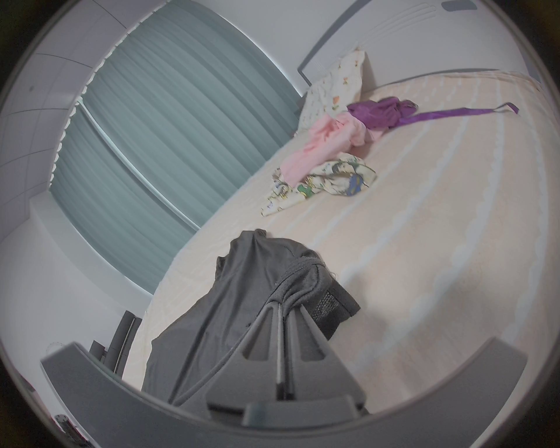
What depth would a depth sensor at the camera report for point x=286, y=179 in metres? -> 0.340
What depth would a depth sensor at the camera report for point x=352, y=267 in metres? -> 0.153
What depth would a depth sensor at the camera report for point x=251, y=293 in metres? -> 0.219
